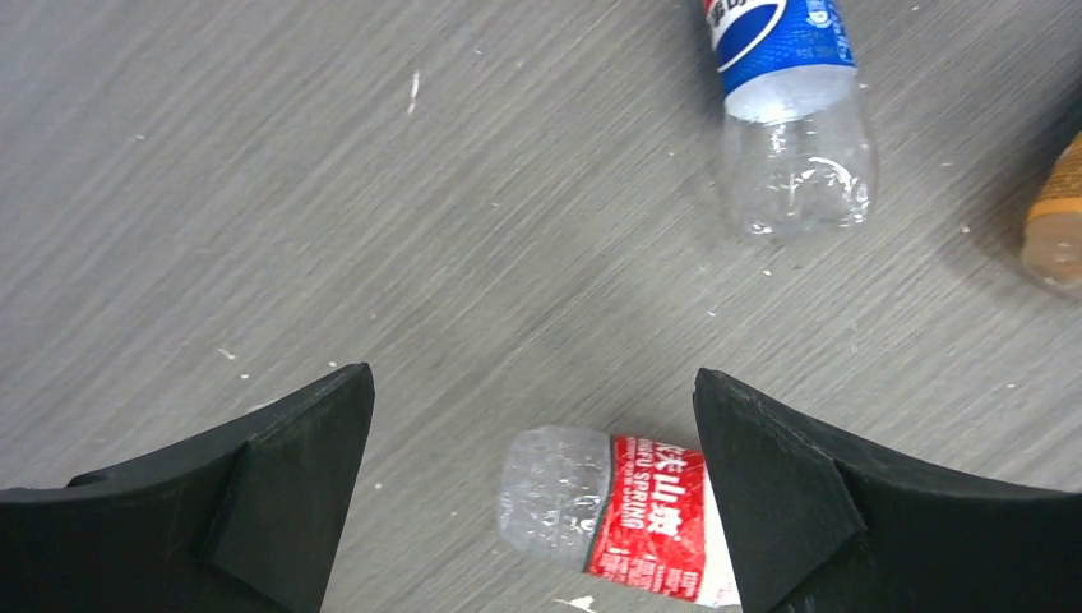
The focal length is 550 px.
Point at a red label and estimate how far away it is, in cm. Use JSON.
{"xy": [647, 556], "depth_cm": 22.8}
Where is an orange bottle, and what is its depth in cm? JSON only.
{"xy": [1053, 222], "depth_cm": 22.3}
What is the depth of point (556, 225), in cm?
29.6
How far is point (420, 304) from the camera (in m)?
0.306
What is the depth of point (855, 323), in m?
0.273
